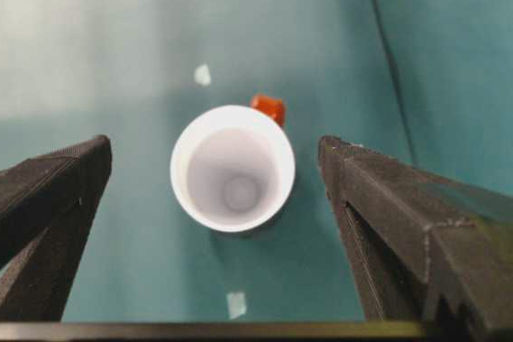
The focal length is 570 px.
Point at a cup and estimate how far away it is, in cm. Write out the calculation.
Position in the image: (233, 157)
Opposite edges: (232, 106), (232, 232)
Size in pixels = 232 - 106 = 126 px
Real size ≈ 8.2 cm
Distance from the camera = focal length * real size / size in pixels = 570 * 8.2 / 126 = 37.1 cm
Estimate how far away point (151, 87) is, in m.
0.47
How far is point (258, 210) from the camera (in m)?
0.39
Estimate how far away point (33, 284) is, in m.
0.10
